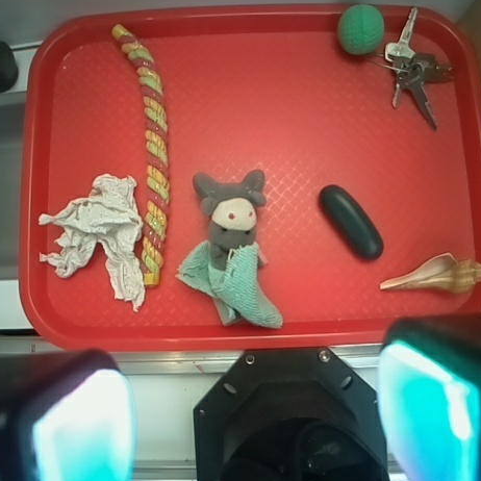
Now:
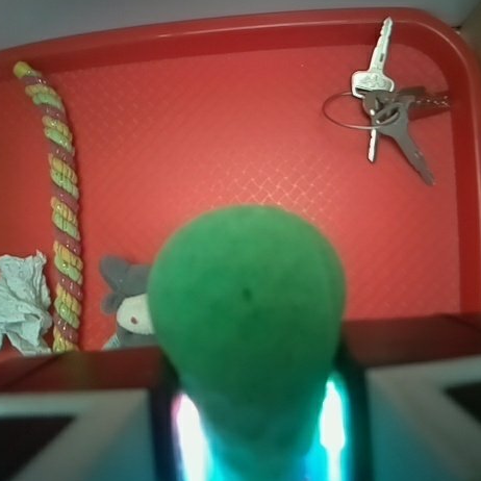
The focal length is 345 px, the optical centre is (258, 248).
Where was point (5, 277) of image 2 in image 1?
[107, 190]
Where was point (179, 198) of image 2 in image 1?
[252, 137]
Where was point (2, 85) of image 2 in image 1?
[94, 45]
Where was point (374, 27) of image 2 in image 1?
[400, 19]
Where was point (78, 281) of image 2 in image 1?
[166, 200]
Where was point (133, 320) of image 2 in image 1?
[231, 215]
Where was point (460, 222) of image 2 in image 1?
[467, 160]
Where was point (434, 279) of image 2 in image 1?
[451, 202]
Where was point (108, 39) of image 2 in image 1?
[196, 13]
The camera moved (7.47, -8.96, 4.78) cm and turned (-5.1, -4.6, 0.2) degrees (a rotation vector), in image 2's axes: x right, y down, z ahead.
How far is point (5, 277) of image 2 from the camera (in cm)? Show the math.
Match in image 1: (107, 190)
Lens distortion: too large to triangulate
Depth by eye ≈ 23.1 cm
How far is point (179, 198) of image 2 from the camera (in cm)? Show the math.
Match in image 1: (252, 137)
Lens distortion: small
Without the rotation = (252, 137) rotated by (5.1, 4.6, -0.2) degrees = (280, 102)
Shift in x = 280 - 179 = 101 px
Pixels from centre = 280 - 258 = 22 px
Depth = (focal length × move right - pixels from centre × move ahead) / shift = (345 × 7.47 - 22 × 4.78) / 101 = (2577.15 - 105.16) / 101 = 2471.99 / 101 = 24.5 cm
